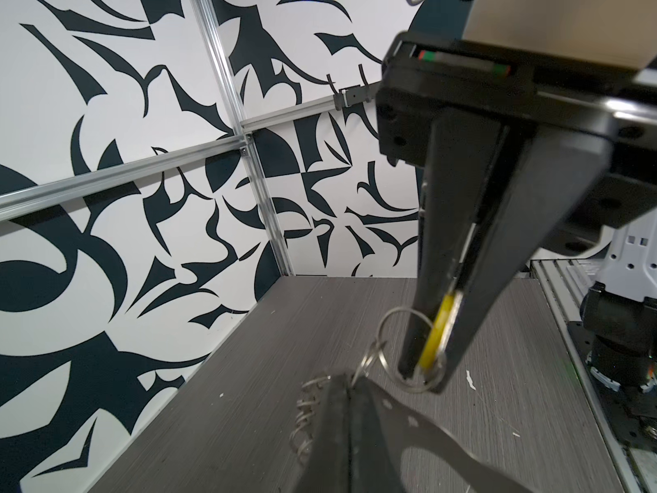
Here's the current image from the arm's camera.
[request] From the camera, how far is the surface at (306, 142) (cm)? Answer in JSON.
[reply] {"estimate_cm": 75.4}
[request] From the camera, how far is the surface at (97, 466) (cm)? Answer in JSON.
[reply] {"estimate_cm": 51.1}
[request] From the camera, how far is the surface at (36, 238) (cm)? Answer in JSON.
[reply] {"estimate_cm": 45.3}
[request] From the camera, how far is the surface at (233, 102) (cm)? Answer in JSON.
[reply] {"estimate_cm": 77.1}
